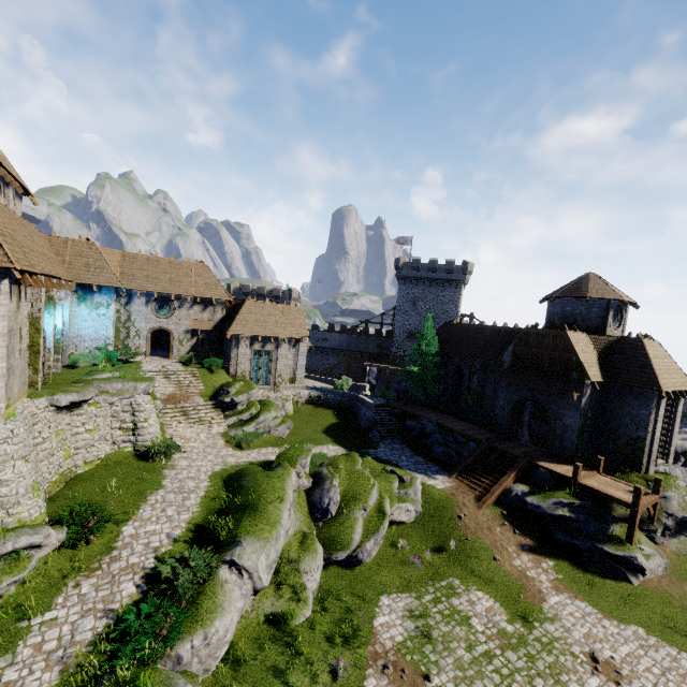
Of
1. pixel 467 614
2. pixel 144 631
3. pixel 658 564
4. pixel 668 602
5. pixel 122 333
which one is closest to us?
pixel 144 631

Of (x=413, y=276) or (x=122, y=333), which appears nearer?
(x=122, y=333)

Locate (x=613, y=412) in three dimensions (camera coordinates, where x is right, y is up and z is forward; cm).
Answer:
(1899, -487, 2416)

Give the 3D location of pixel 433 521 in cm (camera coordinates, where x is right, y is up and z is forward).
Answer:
(534, -1058, 2045)

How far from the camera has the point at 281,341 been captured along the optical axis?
33.7 meters

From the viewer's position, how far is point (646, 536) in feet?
65.3

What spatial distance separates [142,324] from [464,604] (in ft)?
99.2

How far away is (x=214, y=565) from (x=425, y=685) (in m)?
8.52

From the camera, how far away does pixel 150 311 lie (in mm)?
30203

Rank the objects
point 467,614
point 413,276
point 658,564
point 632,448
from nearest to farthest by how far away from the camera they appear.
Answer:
point 467,614 < point 658,564 < point 632,448 < point 413,276

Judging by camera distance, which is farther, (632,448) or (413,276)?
(413,276)

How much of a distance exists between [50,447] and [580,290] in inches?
1388

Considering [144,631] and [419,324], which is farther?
[419,324]

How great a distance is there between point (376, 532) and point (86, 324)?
24.9 m

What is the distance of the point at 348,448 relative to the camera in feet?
90.4

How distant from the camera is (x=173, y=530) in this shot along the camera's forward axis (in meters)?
14.4

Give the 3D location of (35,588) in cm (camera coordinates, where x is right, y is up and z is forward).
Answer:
(-1007, -803, 1125)

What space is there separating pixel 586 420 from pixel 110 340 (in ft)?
117

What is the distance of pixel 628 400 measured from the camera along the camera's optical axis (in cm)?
2347

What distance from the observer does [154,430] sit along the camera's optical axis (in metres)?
20.8

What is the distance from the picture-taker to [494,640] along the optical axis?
14.0 metres

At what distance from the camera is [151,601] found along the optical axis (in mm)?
11055

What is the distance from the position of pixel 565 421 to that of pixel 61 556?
2822cm
